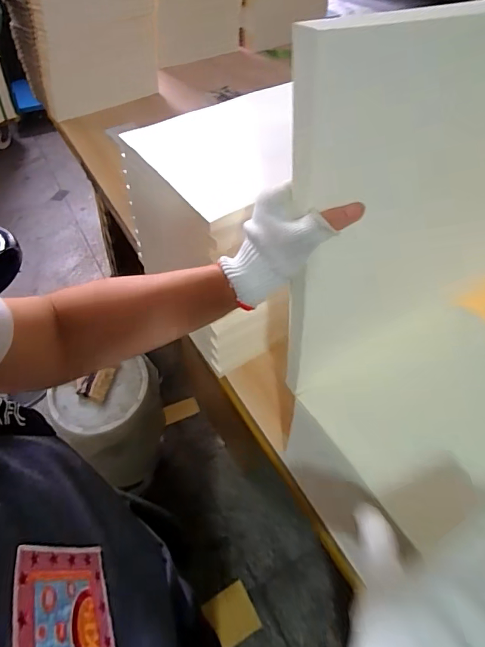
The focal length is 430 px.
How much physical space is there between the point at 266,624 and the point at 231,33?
6.116ft

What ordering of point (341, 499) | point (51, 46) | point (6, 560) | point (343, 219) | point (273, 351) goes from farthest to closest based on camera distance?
1. point (51, 46)
2. point (273, 351)
3. point (341, 499)
4. point (343, 219)
5. point (6, 560)

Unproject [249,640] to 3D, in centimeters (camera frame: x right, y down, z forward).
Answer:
(-1.6, 69.5, 124.5)

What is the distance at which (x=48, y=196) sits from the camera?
90.02 inches

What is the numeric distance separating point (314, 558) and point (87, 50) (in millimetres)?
1535

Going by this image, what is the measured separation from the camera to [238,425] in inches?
60.62

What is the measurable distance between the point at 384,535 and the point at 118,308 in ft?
0.91

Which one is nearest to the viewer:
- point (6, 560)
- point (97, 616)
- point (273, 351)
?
point (6, 560)

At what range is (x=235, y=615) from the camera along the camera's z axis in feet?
4.17

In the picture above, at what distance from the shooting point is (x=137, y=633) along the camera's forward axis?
337 millimetres

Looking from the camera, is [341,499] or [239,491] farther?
[239,491]

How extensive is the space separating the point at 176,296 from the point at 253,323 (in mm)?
251

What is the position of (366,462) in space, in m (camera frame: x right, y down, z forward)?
(0.109, 0.118, 0.487)

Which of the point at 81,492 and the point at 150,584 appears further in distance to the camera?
the point at 150,584

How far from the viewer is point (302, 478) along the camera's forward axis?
0.59m

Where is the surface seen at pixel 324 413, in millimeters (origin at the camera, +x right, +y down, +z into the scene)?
(77, 79, 516)

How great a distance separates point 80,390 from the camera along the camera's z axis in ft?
3.43

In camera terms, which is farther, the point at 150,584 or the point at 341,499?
the point at 341,499

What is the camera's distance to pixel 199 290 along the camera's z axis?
15.30 inches

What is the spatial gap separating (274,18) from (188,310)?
1639mm

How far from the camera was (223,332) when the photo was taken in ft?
2.00

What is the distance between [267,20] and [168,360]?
137.0 centimetres

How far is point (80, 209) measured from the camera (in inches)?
85.99
